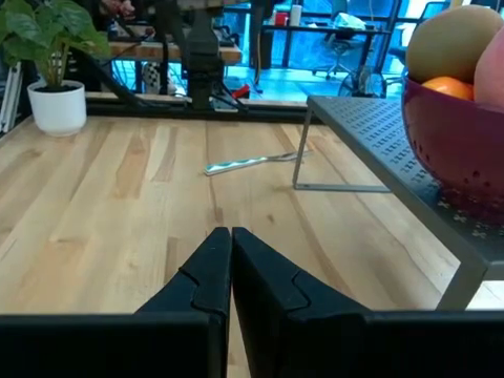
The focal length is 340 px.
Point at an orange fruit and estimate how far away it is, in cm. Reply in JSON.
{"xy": [445, 84], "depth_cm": 19.1}
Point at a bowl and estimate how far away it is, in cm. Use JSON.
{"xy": [476, 142], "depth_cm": 16.9}
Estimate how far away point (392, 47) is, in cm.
418.8
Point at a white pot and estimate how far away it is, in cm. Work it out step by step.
Pixel: (58, 108)
Edges: (33, 110), (85, 106)
Span in pixels = √((85 - 33)² + (110 - 106)²) = 52 px
Real span ≈ 8.8 cm
Depth = focal length · real span / span in pixels = 340 · 8.8 / 52 = 57.5 cm
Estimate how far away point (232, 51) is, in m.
1.676
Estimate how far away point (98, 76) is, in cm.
69.8
